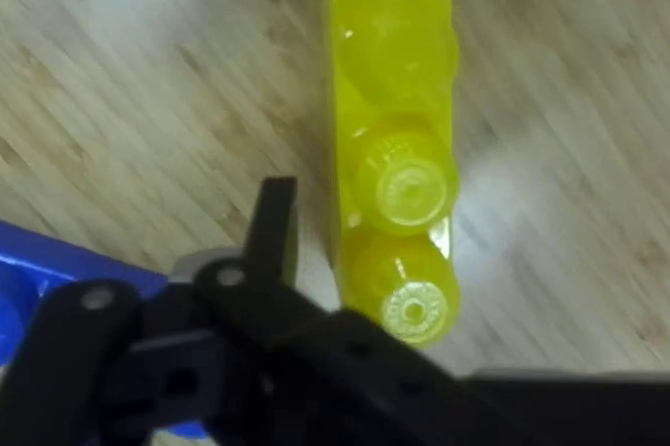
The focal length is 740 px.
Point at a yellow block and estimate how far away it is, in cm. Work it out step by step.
Position in the image: (391, 21)
Edge pixels: (335, 167), (455, 163)
Size in pixels = √((455 − 335)² + (167 − 163)²) = 120 px
Actual size ≈ 3.0 cm
Depth = focal length × actual size / size in pixels = 740 × 3.0 / 120 = 18.5 cm
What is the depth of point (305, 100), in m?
0.222
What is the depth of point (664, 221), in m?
0.250
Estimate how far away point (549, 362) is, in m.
0.255
